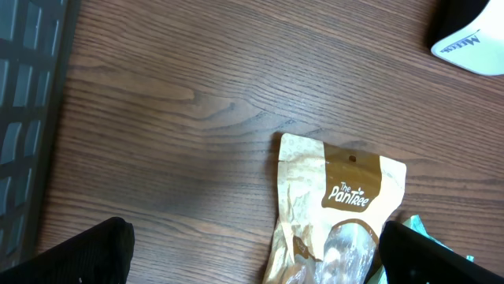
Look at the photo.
In the picture, is moving to the tan Pantree pouch near x=342, y=184 from the centre a move away from or towards the left edge? Answer: away from
Is the tan Pantree pouch near x=342, y=184 inside a full-height crop that spans from the image's right edge to the gripper? Answer: yes
